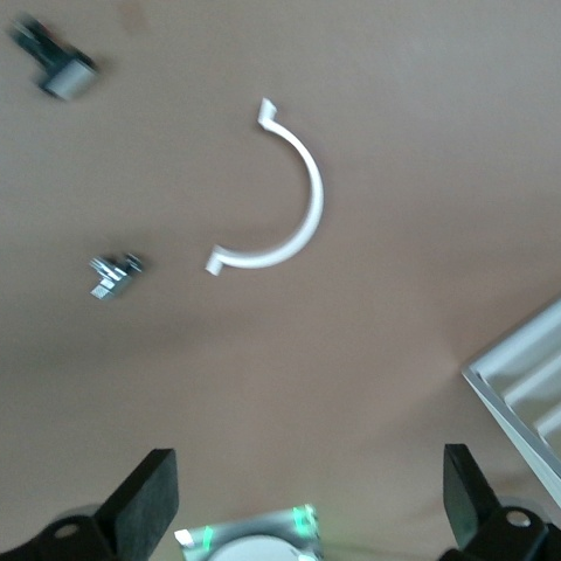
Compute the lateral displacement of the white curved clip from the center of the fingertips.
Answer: 9.9 centimeters left
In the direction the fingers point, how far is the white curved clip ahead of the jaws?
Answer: 35.8 centimeters
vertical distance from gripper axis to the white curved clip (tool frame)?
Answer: 6.0 centimeters up
